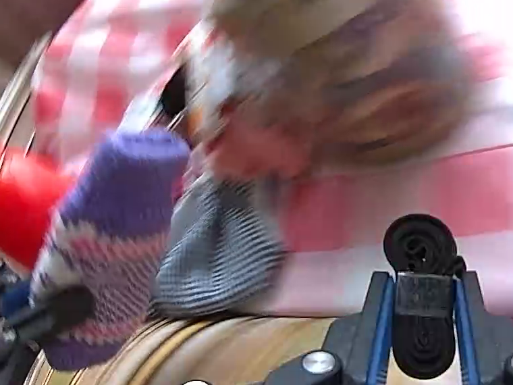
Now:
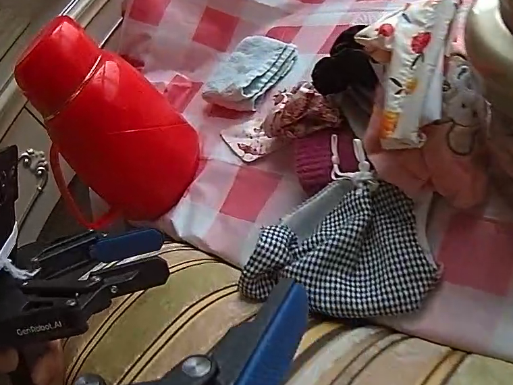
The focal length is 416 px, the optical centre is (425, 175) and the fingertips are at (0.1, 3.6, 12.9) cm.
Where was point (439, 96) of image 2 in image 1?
[225, 79]
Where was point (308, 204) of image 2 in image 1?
[173, 218]
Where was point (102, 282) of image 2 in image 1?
[17, 341]
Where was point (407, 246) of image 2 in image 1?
[250, 228]
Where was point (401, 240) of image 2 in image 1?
[244, 224]
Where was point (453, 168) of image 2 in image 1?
[264, 140]
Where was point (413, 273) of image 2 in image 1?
[257, 252]
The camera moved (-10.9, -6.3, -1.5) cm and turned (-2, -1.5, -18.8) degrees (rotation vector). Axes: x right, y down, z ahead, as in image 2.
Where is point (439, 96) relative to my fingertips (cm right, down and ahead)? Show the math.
In image 1: (225, 79)
Lens distortion: too large to triangulate
Depth ~ 27.4 cm
Right of the camera = (x - centre x) * depth / focal length = (439 - 425) * 27.4 / 416 = 0.9 cm
Down from the camera = (y - centre y) * depth / focal length = (96 - 175) * 27.4 / 416 = -5.2 cm
Offset = (right, down, depth) - fingertips = (0.9, -5.2, 27.4) - (0.1, 3.6, 12.9) = (0.8, -8.8, 14.5) cm
Between the fingers? no
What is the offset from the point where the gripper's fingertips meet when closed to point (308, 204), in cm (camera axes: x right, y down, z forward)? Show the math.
In image 1: (173, 218)
Lens distortion: too large to triangulate
Depth ~ 31.2 cm
Right of the camera ~ -9.0 cm
Down from the camera ~ 2.3 cm
Offset = (right, down, depth) - fingertips = (-9.0, 2.3, 31.2) - (0.1, 3.6, 12.9) = (-9.1, -1.3, 18.3) cm
Between the fingers? no
